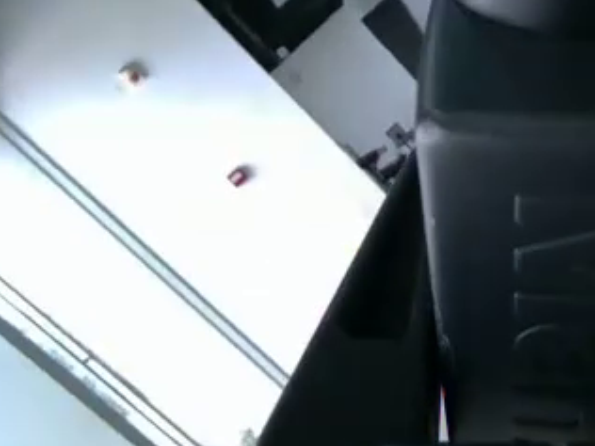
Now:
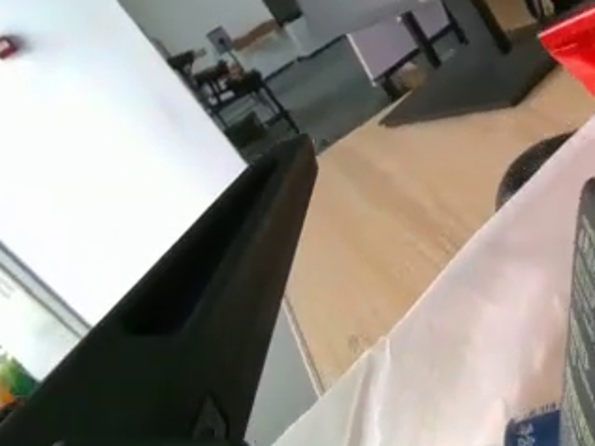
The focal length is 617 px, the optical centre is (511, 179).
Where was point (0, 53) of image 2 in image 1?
[236, 182]
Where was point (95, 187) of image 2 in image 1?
[314, 283]
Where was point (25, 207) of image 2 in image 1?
[264, 308]
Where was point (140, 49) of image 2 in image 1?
[335, 158]
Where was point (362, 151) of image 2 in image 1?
hidden
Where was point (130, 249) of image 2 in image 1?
hidden
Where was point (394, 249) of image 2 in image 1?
out of view
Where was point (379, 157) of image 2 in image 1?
hidden
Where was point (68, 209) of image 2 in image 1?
[296, 306]
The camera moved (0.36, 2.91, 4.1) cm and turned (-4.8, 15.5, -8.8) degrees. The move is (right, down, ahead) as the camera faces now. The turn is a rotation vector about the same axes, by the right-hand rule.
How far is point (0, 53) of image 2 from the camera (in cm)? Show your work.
In image 1: (236, 182)
Lens distortion: too large to triangulate
Estimated depth ~ 230.8 cm
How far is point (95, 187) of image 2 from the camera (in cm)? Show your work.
In image 1: (314, 283)
Lens distortion: small
With the camera's turn undone = (314, 283) rotated by (4.8, -15.5, 8.8) degrees = (99, 192)
Shift in y = 192 - 187 = 5 px, too small to triangulate
Estimated depth ~ 252.5 cm
